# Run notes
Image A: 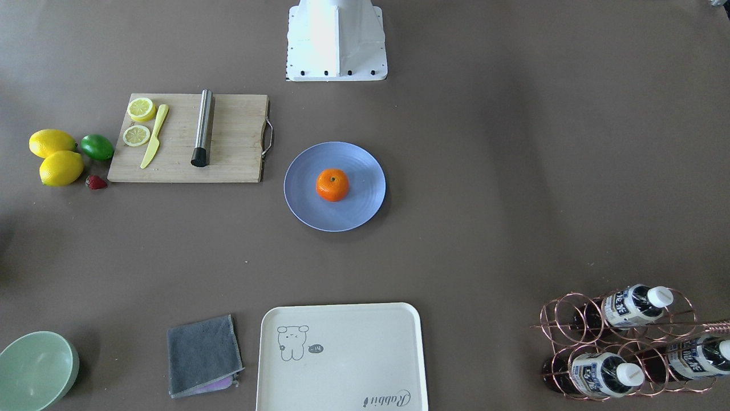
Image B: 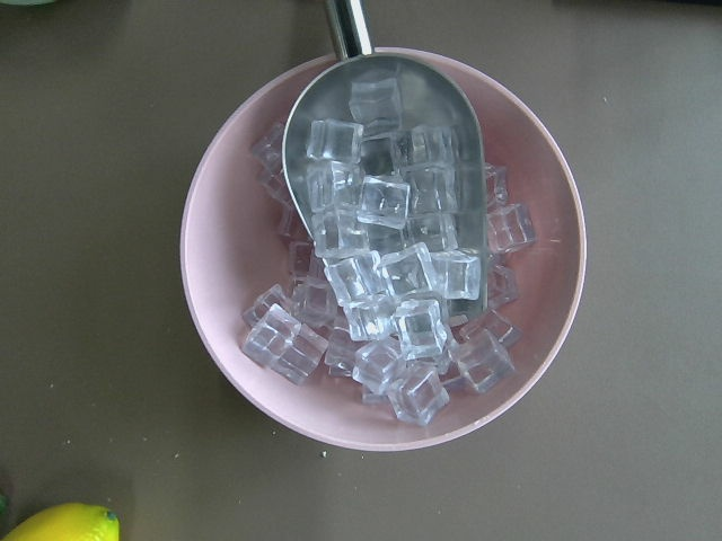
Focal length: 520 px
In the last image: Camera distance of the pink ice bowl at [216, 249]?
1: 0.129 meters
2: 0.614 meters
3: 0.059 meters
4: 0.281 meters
4
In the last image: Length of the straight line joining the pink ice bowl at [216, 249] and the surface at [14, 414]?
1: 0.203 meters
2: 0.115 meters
1
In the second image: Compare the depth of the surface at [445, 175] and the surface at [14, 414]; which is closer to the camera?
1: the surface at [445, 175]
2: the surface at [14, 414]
1
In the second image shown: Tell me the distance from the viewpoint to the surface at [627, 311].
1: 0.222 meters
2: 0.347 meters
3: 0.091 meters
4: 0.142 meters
2
